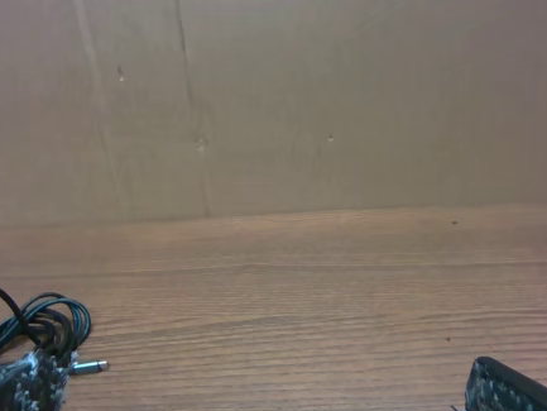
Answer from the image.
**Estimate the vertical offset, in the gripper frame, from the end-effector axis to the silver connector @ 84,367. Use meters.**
0.196 m down.

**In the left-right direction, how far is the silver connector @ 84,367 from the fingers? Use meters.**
0.168 m to the left.

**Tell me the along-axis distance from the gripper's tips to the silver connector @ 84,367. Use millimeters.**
Around 207 mm.

